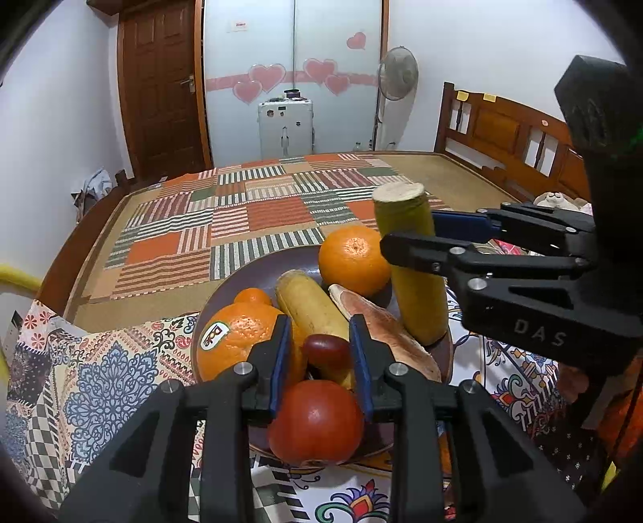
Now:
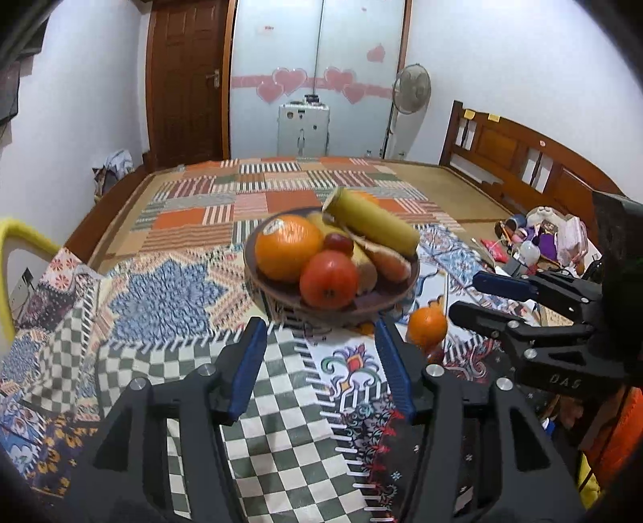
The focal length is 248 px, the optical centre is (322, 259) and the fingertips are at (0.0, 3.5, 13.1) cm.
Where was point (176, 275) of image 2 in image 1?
[123, 371]
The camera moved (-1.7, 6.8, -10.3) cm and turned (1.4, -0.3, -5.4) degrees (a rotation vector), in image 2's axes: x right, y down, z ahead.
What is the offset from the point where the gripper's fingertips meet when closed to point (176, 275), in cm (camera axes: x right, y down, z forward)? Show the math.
Match in image 1: (123, 371)
Lens distortion: too large to triangulate
Depth ≈ 25.2 cm
Right of the camera ≈ -17.0 cm
Down from the camera ≈ 1.9 cm
From the fingertips = (right, down, depth) - fingertips = (-17.0, 1.9, 25.2) - (0.0, 3.5, 13.1) = (-17.0, -1.6, 12.1) cm
Would closing now pinch that exact spot? no
